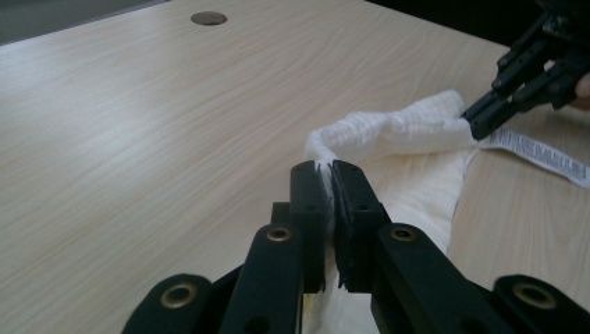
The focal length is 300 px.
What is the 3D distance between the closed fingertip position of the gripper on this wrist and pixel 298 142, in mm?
146

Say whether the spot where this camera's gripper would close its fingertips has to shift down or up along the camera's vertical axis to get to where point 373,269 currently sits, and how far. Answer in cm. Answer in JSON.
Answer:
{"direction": "down", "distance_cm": 2.0}

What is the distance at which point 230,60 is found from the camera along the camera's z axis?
33.9 cm

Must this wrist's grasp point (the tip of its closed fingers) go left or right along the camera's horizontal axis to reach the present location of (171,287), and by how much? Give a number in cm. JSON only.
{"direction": "left", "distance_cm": 3.4}

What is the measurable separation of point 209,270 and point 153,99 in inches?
7.12

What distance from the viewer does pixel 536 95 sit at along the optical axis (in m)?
0.238

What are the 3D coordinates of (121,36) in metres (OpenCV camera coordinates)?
(-0.204, -0.154, 0.354)

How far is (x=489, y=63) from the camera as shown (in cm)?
39.6

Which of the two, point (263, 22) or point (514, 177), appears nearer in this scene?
point (514, 177)

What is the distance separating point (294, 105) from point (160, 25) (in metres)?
0.230

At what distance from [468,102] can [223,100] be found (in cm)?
25.9

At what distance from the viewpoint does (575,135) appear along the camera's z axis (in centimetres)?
30.0

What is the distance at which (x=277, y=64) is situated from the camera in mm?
342

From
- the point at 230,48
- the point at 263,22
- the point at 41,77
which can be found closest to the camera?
the point at 41,77

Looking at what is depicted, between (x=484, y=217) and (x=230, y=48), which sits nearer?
(x=484, y=217)

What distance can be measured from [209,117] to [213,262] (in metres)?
0.138

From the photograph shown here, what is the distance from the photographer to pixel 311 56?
0.363 metres

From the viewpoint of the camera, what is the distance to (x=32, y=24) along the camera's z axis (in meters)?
1.098

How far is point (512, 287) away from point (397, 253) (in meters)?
0.021

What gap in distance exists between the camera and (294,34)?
15.80 inches

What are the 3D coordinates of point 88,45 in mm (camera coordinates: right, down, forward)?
(-231, -136, 336)

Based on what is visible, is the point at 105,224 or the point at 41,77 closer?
the point at 105,224

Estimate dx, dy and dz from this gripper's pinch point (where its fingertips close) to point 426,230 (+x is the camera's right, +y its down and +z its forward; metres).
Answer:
(0.080, 0.037, 0.092)

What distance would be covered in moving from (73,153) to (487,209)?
31.4cm

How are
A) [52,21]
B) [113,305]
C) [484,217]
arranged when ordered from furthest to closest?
[52,21] → [484,217] → [113,305]

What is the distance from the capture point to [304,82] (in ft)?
1.053

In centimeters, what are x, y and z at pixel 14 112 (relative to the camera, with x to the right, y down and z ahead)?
(-23.3, -4.6, 25.0)
